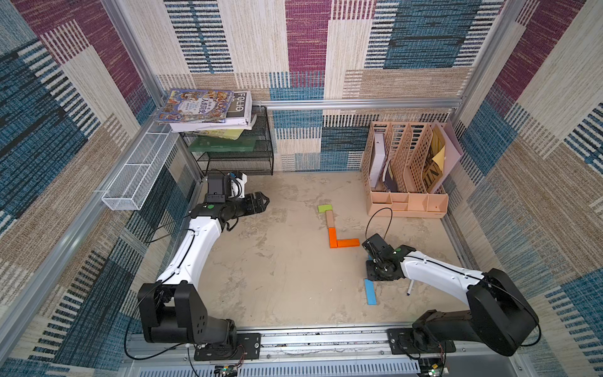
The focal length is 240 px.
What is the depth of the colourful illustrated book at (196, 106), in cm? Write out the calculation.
Opposite edges: (162, 105), (230, 106)
Actual size ~ 23.7 cm
Apparent size = sqrt((230 - 162)**2 + (106 - 105)**2) = 68 px
Distance = focal length * actual size / apparent size = 240 * 23.7 / 68 = 83.6 cm
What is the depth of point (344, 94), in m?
0.944
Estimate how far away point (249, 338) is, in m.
0.764
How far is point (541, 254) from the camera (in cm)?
66.9
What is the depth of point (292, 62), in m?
0.842
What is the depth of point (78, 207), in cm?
60.3
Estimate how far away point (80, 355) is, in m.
0.600
